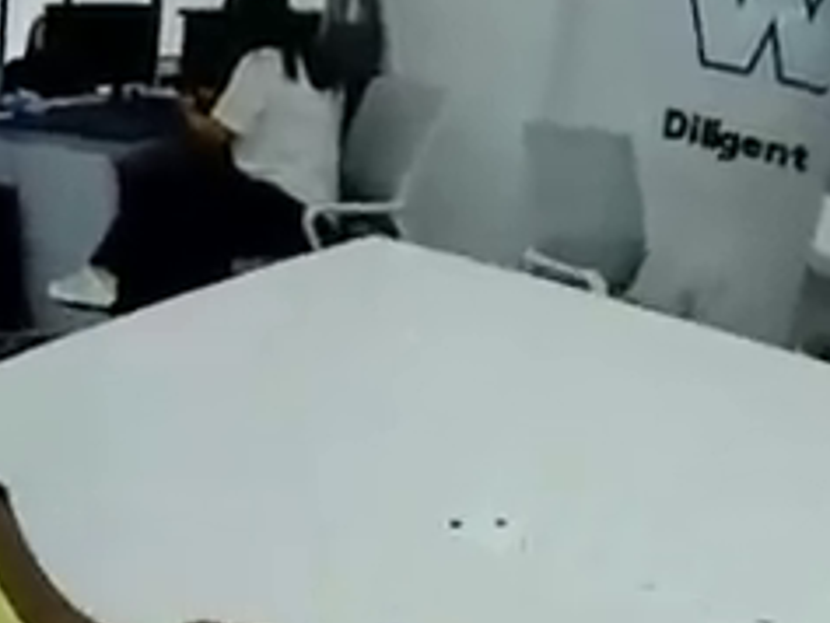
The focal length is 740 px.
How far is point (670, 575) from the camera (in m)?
0.49
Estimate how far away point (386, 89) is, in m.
2.20
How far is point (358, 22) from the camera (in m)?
2.36
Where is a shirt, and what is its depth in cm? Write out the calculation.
Position in the image: (281, 120)
Edges: (261, 179), (310, 89)
Size in pixels = √((310 - 261)² + (179 - 89)²) = 102 px
Physical size ≈ 28.4 cm
Depth = focal length × physical size / size in pixels = 740 × 28.4 / 102 = 206.0 cm
